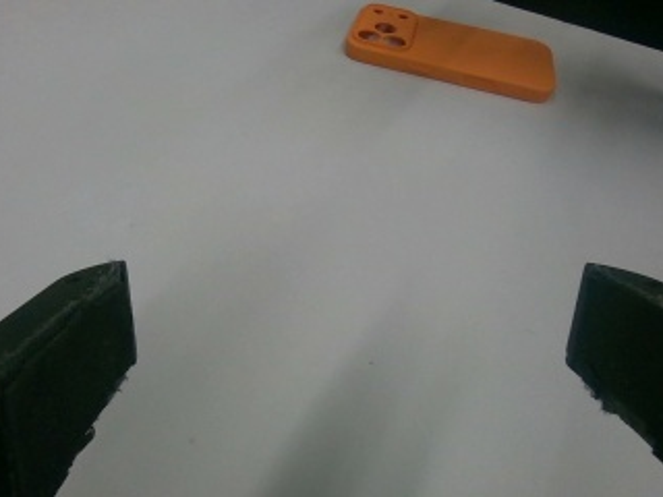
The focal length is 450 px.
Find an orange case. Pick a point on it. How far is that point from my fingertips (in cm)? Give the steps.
Where the fingertips would meet: pixel (349, 278), depth ~ 11.4 cm
Orange case: pixel (450, 52), depth ~ 33.0 cm
Forward = object depth - fingertip depth = 33.0 - 11.4 = 21.6 cm
Right of the fingertips ~ 9.3 cm
Down from the fingertips ~ -15.2 cm
Total distance = sqrt(forward**2 + right**2 + down**2) = sqrt(21.6**2 + 9.3**2 + (-15.2)**2) = 28.0 cm
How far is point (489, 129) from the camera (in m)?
0.293
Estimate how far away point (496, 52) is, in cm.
33.7
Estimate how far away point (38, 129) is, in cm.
25.0
